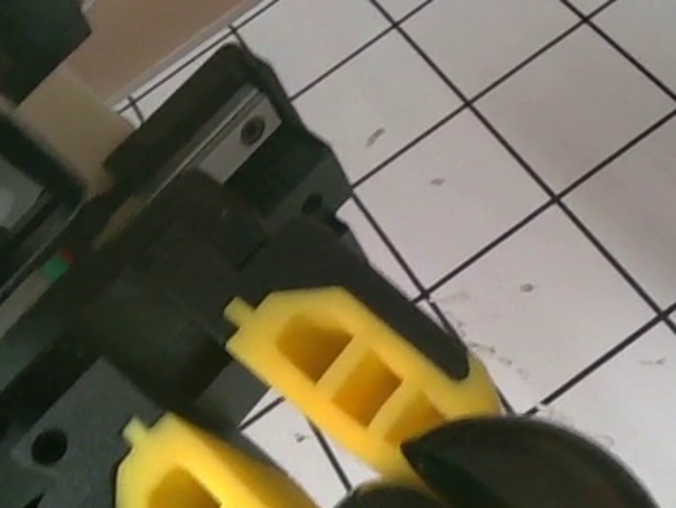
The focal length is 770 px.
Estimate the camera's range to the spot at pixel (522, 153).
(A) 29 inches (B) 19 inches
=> B
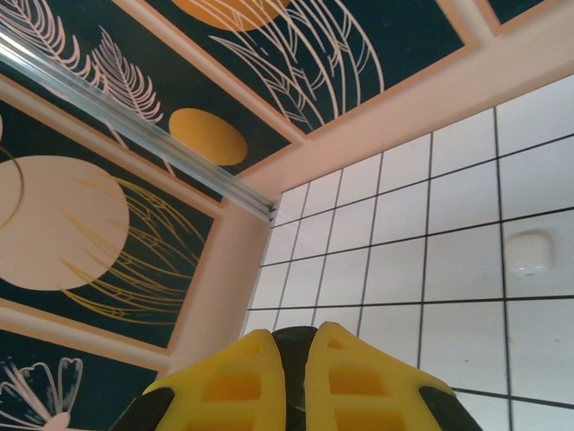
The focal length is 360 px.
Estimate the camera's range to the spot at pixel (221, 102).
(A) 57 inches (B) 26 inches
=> B
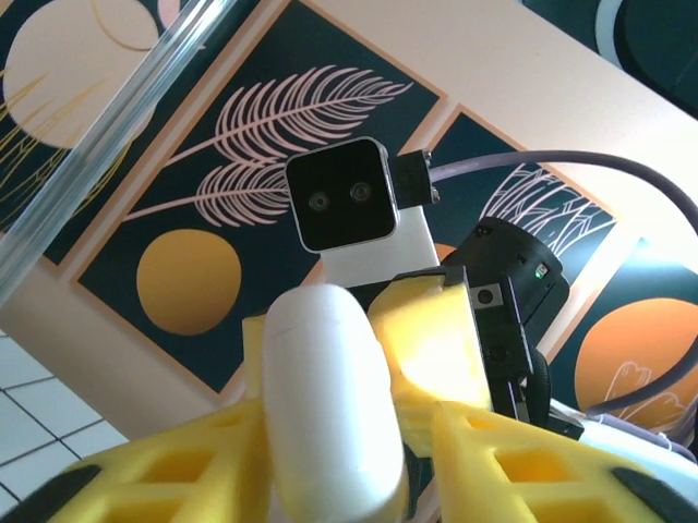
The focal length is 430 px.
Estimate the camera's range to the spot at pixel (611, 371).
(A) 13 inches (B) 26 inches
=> B
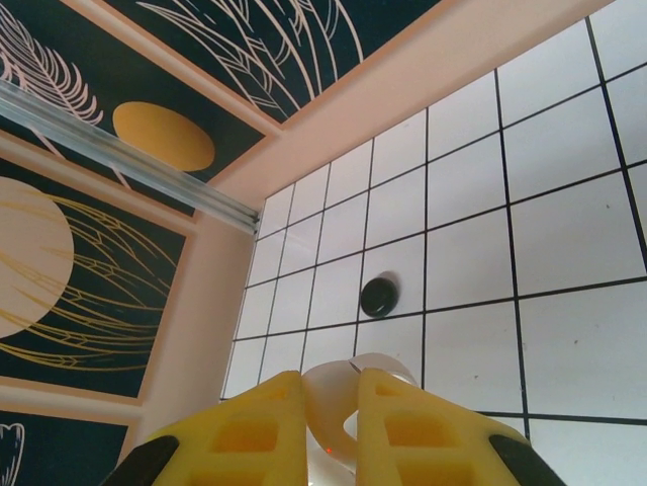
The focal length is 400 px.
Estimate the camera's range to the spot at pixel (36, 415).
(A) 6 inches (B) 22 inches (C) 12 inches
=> B
